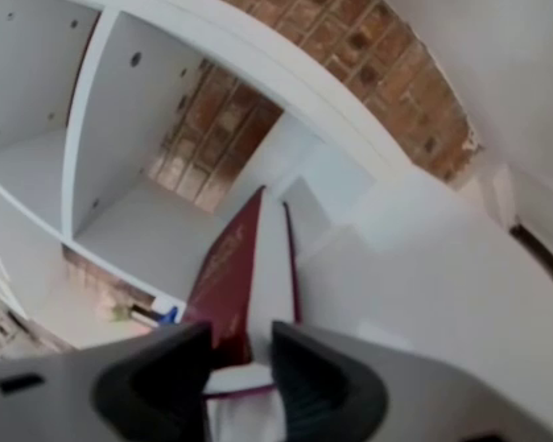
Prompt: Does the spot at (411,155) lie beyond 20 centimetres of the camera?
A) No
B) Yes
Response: B

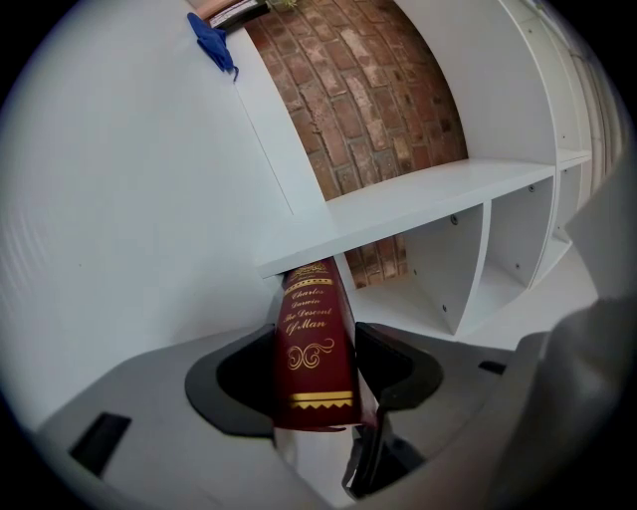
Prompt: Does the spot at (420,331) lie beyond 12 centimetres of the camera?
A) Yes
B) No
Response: A

